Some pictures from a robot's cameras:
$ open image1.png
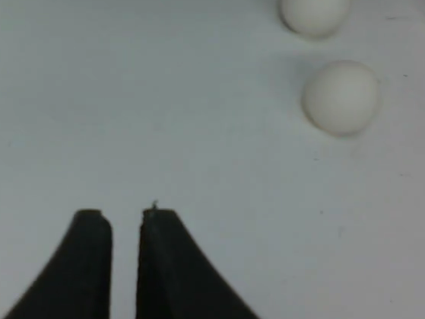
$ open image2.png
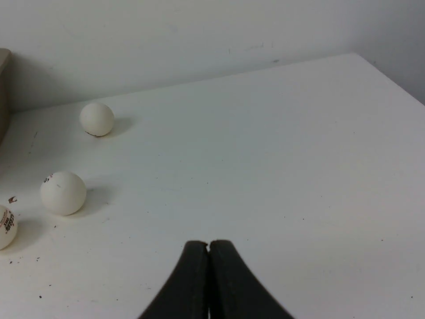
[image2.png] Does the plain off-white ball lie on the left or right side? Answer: left
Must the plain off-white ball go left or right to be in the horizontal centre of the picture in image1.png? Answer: left
